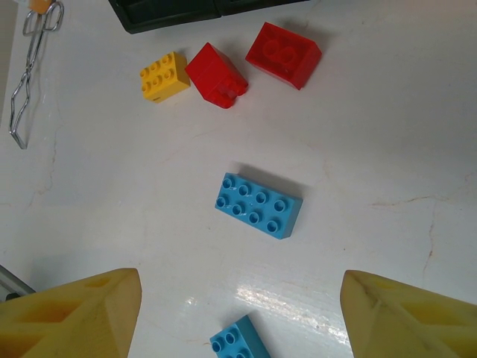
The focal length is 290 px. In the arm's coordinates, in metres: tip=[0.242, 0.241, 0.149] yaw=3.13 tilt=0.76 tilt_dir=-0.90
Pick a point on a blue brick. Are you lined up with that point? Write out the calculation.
Blue brick: at (264, 208)
Where the gripper would land if it went straight down: (336, 242)
Gap right in the image ≈ -0.049 m
Gap up in the image ≈ 0.023 m
Image right, in the arm's axes = (cos(yaw), sin(yaw)) = (cos(3.13), sin(3.13)) = (-1.000, 0.012)
Image up, in the arm's axes = (-sin(yaw), cos(yaw)) = (-0.012, -1.000)
Move = gap right × image right + gap up × image up = -0.049 × (-1.000, 0.012) + 0.023 × (-0.012, -1.000) = (0.049, -0.024) m
Goal = tip + move = (0.242, 0.241) + (0.049, -0.024) = (0.291, 0.217) m
Length of the move = √(0.049² + (-0.024)²) = 0.055 m
Lined up (within 0.02 m)? 0.055 ≥ 0.02, so no
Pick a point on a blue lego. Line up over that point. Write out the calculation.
Blue lego: at (239, 341)
Where the gripper would land if it went straight down: (336, 242)
Gap right in the image ≈ -0.071 m
Gap up in the image ≈ -0.079 m
Image right, in the arm's axes = (cos(yaw), sin(yaw)) = (cos(3.13), sin(3.13)) = (-1.000, 0.012)
Image up, in the arm's axes = (-sin(yaw), cos(yaw)) = (-0.012, -1.000)
Move = gap right × image right + gap up × image up = -0.071 × (-1.000, 0.012) + (-0.079) × (-0.012, -1.000) = (0.072, 0.078) m
Goal = tip + move = (0.242, 0.241) + (0.072, 0.078) = (0.314, 0.319) m
Length of the move = √(0.072² + 0.078²) = 0.106 m
Lined up to begin with (within 0.02 m)? 0.106 ≥ 0.02, so no
